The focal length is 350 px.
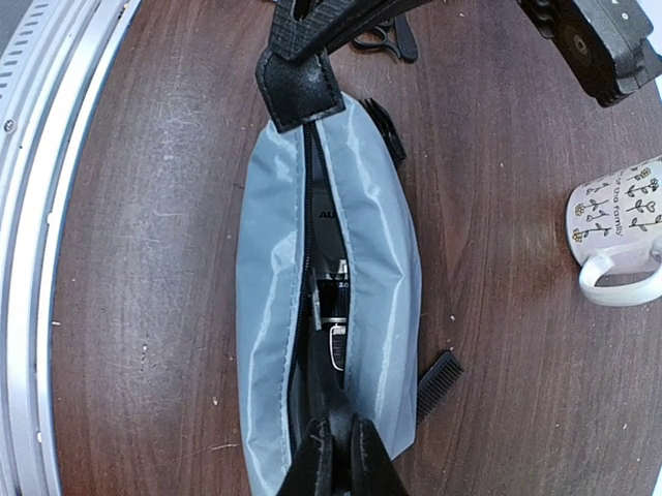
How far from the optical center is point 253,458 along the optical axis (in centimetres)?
12.7

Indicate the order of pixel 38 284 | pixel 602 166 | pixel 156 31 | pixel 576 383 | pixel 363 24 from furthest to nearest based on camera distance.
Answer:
pixel 602 166 > pixel 576 383 > pixel 156 31 > pixel 38 284 > pixel 363 24

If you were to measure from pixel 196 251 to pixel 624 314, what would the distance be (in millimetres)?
403

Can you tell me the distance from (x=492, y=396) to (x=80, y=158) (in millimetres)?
347

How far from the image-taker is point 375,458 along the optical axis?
69mm

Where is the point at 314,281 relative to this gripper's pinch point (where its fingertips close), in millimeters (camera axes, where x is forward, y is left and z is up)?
(37, 9, 41)

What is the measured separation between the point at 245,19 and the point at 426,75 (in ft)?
0.499

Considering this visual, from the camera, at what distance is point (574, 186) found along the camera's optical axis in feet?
0.912

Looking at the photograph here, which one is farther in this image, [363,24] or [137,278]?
[137,278]

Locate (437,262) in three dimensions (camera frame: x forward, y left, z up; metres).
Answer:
(0.236, -0.070, -0.012)

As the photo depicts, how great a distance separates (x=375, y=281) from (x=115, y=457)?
21.5 cm

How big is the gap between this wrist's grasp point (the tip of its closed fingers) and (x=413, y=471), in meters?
0.173

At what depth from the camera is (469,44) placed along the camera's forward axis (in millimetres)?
273

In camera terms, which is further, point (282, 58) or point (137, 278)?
point (137, 278)

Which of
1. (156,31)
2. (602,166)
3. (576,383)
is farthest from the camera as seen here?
(602,166)

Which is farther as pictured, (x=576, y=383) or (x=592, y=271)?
(x=576, y=383)

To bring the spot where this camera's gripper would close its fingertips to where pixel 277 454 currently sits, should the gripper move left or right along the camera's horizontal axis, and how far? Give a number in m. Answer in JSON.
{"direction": "left", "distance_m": 0.026}

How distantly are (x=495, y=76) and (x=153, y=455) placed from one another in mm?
406

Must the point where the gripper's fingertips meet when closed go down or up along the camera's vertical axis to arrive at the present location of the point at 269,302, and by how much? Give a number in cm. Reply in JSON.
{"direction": "up", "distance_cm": 3.2}

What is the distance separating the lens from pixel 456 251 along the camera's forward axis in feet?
0.788

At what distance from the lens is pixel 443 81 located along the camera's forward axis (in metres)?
0.259

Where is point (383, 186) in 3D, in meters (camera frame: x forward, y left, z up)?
(0.125, -0.017, 0.021)

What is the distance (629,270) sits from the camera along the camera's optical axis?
0.701 feet

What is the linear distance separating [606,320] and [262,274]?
0.331m

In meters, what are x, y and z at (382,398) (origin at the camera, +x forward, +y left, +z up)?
(0.114, -0.016, -0.053)

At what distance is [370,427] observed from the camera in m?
0.083

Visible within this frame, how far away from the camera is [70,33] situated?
0.197 meters
